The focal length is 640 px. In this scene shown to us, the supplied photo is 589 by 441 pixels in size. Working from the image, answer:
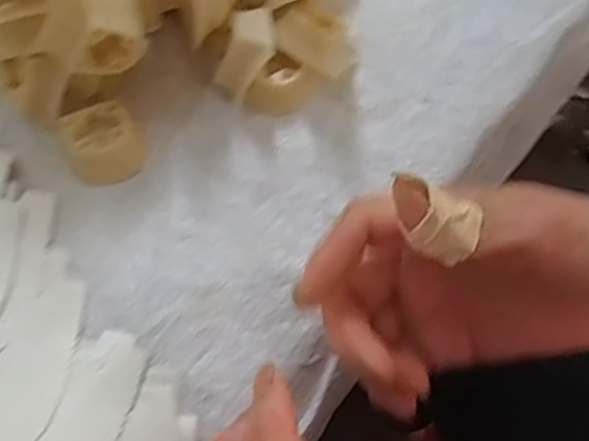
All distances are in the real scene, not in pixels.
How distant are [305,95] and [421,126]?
0.06m

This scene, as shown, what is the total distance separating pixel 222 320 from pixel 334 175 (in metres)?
0.09

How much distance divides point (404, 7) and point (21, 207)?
9.07 inches

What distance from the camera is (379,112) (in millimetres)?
326

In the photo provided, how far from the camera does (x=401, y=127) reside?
0.32 metres

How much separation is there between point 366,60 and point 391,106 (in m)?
0.03

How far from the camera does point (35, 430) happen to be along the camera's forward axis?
9.50 inches

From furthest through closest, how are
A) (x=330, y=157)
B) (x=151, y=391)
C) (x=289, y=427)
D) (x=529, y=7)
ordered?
(x=529, y=7) > (x=330, y=157) > (x=151, y=391) > (x=289, y=427)

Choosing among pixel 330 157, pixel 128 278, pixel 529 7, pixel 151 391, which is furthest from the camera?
pixel 529 7

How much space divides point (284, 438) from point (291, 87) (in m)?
0.19

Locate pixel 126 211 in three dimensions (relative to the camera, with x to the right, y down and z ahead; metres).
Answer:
(-0.079, -0.004, 0.297)

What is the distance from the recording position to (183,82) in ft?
1.09

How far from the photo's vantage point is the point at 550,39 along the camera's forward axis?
0.36m

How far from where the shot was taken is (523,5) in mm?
365

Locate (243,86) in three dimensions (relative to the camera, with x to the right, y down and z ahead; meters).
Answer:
(-0.025, -0.066, 0.315)

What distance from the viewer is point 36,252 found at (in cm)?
28.1

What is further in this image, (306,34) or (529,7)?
(529,7)

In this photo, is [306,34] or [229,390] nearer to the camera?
[229,390]

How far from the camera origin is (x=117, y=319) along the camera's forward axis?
0.27 meters

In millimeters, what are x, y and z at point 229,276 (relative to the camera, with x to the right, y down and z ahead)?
(-29, 25, 285)

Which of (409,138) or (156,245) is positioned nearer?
(156,245)

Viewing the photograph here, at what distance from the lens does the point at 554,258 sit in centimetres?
21.1

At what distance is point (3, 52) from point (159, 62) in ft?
0.26
